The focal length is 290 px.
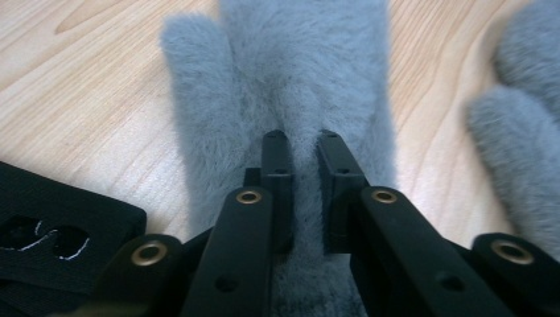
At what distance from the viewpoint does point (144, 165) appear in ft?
0.401

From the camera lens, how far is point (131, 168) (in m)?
0.121

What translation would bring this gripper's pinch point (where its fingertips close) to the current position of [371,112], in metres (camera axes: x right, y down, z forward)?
(0.032, -0.023, 0.020)

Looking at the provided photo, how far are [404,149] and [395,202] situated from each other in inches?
2.74

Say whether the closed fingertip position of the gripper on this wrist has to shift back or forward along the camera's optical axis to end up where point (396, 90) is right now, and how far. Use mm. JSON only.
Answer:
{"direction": "forward", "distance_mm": 34}

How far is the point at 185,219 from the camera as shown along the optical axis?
11.3 cm

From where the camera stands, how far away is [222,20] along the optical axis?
0.479 feet

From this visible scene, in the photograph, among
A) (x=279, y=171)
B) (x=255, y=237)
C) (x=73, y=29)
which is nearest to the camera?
(x=255, y=237)

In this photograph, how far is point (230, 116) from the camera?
125mm

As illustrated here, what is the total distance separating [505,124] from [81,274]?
0.176 meters

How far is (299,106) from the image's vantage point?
119 mm

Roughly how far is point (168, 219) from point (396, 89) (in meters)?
0.124

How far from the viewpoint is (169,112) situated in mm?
128

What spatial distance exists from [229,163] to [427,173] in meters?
0.090

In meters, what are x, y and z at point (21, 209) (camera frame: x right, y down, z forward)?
(-0.088, 0.017, 0.097)

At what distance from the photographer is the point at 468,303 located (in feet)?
0.146

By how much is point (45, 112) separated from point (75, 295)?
0.082m

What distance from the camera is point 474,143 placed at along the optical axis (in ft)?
0.459

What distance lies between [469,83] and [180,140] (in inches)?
5.91

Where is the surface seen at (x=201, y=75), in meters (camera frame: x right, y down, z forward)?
(-0.035, -0.037, 0.129)

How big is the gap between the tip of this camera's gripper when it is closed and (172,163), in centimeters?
5.7

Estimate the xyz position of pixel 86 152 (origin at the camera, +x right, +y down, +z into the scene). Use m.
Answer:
(-0.083, -0.003, 0.122)

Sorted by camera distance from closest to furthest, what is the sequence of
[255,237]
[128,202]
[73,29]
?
[255,237]
[128,202]
[73,29]

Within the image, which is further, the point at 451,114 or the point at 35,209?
the point at 451,114

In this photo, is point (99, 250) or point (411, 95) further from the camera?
point (411, 95)

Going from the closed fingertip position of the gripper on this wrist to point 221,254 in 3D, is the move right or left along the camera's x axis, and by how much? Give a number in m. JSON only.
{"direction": "left", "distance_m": 0.022}

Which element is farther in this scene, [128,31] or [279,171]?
[128,31]
